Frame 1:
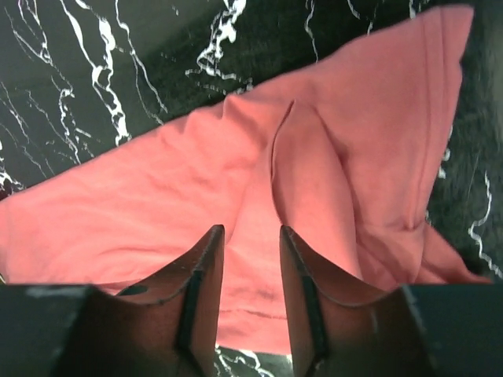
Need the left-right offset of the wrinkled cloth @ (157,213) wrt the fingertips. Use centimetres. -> 8.9 left
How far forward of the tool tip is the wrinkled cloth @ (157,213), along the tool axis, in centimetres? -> 8.9
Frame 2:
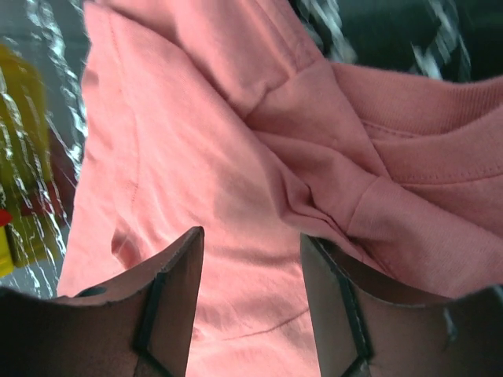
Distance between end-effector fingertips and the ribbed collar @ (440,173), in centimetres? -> 8.3
